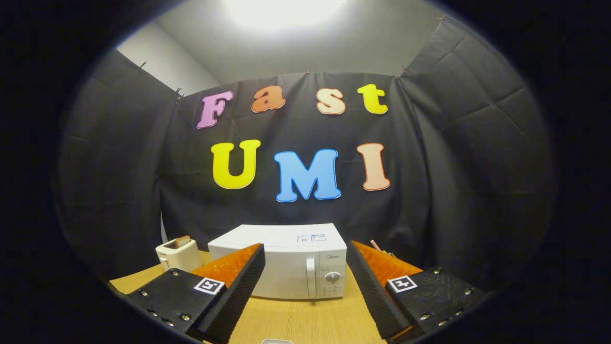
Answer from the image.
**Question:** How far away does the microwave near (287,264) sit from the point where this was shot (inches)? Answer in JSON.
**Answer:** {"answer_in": 15}

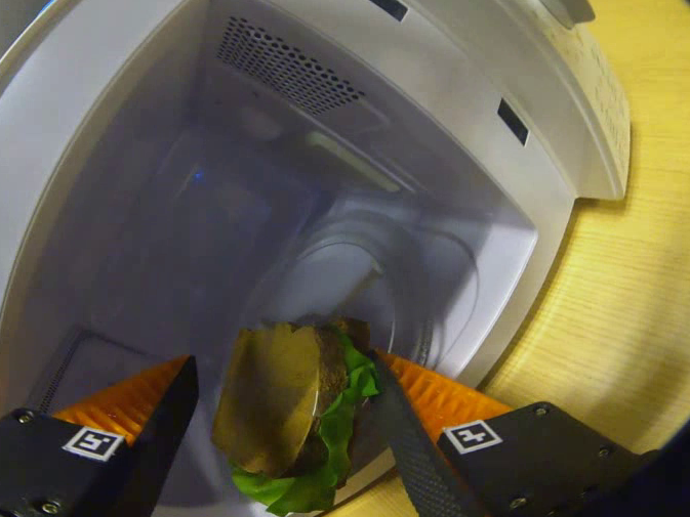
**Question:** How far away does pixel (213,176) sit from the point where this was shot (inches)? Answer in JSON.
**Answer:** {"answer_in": 11}

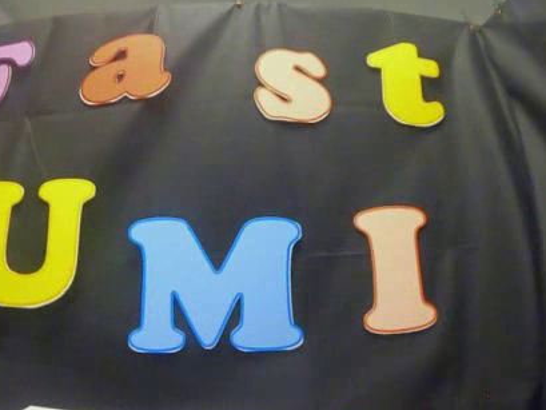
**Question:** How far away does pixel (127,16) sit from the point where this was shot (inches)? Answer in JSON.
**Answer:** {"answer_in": 43}

